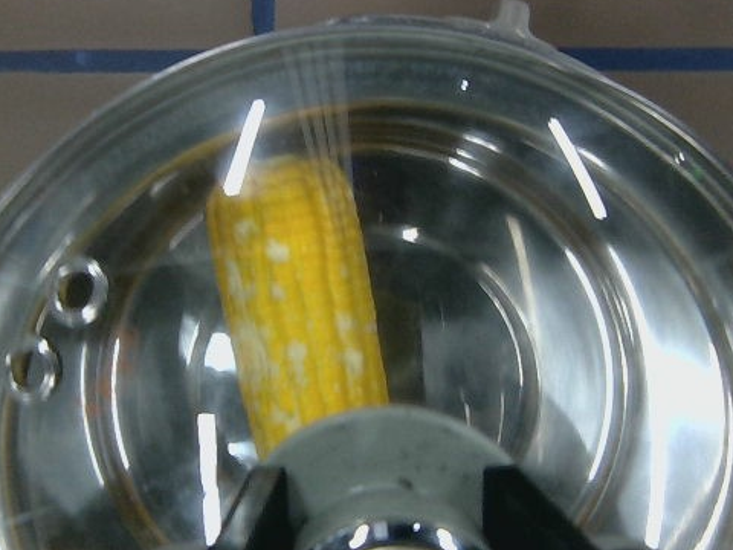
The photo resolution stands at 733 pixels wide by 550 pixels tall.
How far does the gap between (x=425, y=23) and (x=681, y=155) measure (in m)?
0.070

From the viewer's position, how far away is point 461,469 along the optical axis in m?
0.144

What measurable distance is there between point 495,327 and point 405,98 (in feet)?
0.386

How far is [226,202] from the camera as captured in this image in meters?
0.210

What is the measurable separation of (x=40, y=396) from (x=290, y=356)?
0.239ft

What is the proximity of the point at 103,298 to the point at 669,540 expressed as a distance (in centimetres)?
18.6

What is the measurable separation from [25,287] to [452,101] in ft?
0.405

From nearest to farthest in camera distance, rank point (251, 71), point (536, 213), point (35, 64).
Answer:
point (251, 71)
point (536, 213)
point (35, 64)

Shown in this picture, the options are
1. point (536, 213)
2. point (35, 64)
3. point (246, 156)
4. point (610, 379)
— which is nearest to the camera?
point (246, 156)

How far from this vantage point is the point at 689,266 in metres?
0.191

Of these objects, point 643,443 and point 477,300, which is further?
point 477,300

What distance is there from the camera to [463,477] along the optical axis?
14.3 cm

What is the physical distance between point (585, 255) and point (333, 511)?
0.133 m

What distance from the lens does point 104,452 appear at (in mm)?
223

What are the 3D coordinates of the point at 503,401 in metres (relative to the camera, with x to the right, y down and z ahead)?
(0.052, 0.048, 0.275)

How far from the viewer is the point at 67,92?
29.6 cm

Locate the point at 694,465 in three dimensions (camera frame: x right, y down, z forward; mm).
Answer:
(97, 56, 215)

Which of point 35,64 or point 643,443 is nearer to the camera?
point 643,443

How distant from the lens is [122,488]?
229mm

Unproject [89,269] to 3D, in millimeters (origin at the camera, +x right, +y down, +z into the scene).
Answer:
(-78, -1, 197)

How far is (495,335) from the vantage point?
272mm

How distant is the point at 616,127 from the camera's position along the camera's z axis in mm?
176

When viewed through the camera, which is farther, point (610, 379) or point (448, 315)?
point (448, 315)
